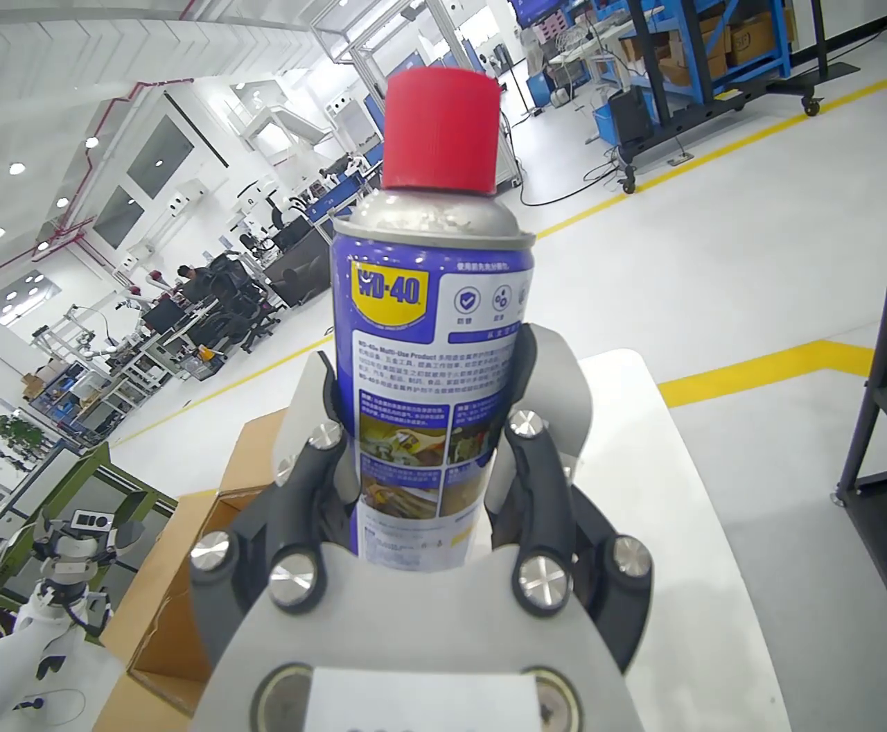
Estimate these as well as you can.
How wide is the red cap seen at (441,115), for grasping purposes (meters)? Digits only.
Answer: 0.030
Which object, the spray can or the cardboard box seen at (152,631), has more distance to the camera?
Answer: cardboard box
